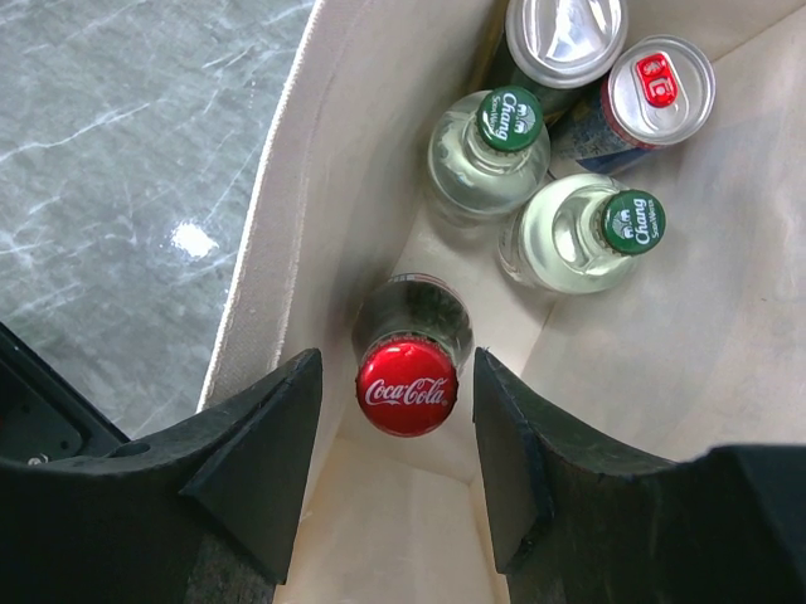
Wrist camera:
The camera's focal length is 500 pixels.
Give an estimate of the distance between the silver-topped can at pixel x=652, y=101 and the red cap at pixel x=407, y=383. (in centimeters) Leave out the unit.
19.5
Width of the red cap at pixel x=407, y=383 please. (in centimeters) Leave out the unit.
2.6
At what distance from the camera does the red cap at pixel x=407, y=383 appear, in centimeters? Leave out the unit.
12.9
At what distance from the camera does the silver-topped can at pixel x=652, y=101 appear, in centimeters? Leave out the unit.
23.3
